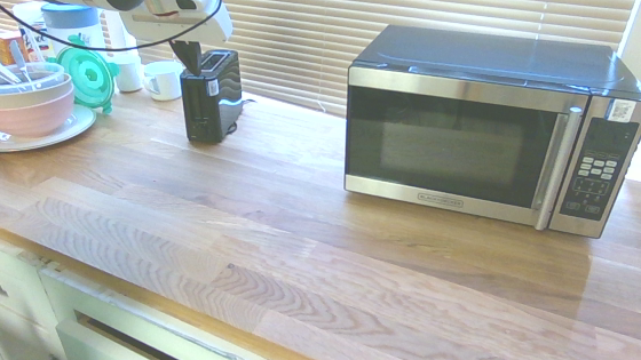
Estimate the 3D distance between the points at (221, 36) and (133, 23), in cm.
16.6
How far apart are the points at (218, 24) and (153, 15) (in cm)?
12.1
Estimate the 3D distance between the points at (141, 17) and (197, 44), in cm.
10.3
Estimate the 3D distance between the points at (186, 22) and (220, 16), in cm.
6.7
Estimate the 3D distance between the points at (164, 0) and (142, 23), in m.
0.108
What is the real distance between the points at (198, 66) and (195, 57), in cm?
2.3
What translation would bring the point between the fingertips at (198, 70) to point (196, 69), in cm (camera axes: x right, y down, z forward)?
0.1, 0.2, -1.9
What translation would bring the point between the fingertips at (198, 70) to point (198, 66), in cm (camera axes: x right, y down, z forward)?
0.7, -0.1, -2.6
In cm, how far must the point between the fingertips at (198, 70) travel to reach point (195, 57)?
4.8
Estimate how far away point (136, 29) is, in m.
0.816
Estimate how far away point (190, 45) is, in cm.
83.0
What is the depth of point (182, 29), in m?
0.791
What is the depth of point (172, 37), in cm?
81.5
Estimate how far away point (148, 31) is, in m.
0.814
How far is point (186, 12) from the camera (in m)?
0.743
